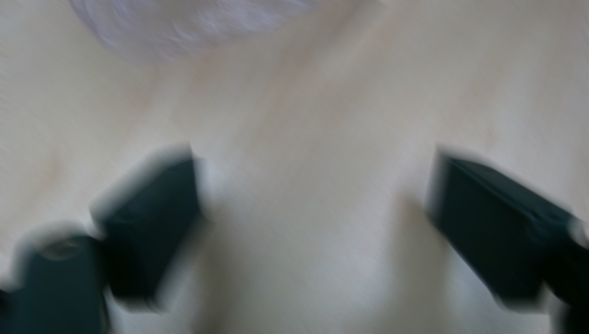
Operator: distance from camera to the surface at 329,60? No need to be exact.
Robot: 13 centimeters
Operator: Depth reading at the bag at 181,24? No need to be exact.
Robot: 14 centimeters
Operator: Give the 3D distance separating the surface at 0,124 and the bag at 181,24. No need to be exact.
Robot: 8 centimeters
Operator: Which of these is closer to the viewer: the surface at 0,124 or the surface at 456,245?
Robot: the surface at 456,245
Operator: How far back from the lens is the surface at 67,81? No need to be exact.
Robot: 13 centimeters
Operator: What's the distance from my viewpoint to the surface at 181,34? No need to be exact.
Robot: 14 centimeters
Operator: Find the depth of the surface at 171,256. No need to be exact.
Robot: 7 centimeters
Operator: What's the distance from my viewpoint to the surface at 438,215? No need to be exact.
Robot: 10 centimeters
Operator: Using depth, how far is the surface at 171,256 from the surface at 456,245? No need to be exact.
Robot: 7 centimeters
